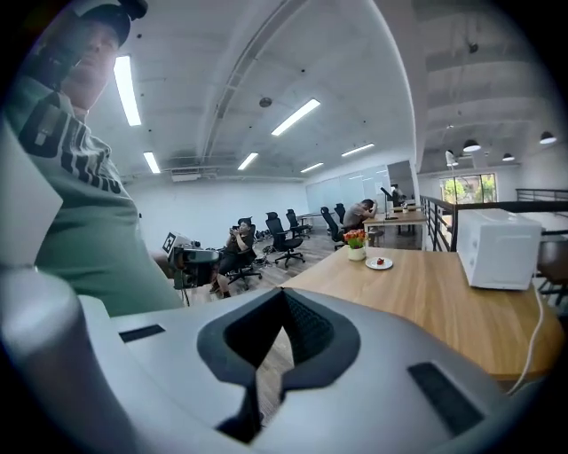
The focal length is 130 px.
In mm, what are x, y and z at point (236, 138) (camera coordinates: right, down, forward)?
(-1539, -2651, 3616)

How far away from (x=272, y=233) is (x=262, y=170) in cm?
376.3

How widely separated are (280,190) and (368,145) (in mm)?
4201

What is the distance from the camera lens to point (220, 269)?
165.5 cm

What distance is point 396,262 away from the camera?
2.044 ft

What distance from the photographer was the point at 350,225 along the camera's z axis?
2.524 metres

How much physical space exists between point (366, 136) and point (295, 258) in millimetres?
5301

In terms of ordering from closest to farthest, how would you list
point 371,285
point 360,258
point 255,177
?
point 371,285 < point 360,258 < point 255,177

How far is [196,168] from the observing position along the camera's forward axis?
12.495ft

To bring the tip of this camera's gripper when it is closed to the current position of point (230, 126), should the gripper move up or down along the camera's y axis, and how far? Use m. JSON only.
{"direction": "up", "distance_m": 2.652}

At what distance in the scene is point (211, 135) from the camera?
281.4cm

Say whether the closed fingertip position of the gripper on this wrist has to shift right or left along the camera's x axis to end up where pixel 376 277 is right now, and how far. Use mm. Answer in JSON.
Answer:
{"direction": "right", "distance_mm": 455}

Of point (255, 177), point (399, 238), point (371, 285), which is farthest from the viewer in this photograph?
point (255, 177)

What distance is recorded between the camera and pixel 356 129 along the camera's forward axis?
389.4cm

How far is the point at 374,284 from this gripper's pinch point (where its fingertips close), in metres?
0.619

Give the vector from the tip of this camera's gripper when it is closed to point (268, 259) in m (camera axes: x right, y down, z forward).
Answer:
(-0.427, 0.836, 3.134)

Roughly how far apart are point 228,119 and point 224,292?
146.85 inches

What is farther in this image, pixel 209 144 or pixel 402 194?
pixel 402 194

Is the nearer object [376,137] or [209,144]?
[209,144]

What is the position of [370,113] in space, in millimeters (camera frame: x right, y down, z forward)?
(2515, -3298, 2888)

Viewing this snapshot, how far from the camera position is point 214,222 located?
4.618 meters

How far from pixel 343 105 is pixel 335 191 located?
368.3 cm

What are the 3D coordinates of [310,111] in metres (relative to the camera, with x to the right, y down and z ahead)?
(0.640, -2.975, 2.887)

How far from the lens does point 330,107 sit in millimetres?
2780

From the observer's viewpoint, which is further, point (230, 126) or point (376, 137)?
point (376, 137)

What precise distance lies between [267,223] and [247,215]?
290.1cm

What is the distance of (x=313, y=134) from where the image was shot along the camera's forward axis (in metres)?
4.161
